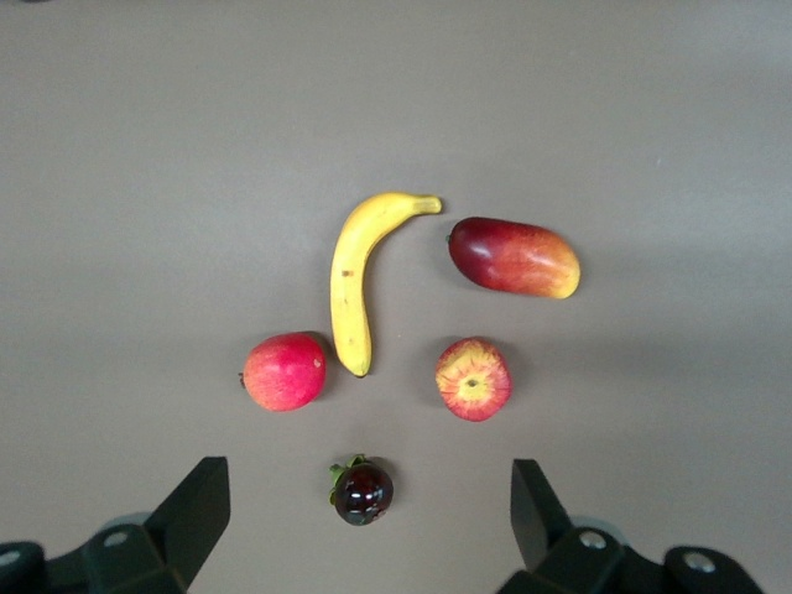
1. open gripper how much for the small dark fruit at column 361, row 495? Tell me briefly.
Around 60 mm, I'd say.
2. Teleop here, how wide is the plain red fruit at column 285, row 371 so I can set the jaws? Tell me briefly.
77 mm or so.
3. I'm curious how wide the streaked apple at column 472, row 371 is. Answer in a sentence.
My estimate is 64 mm.
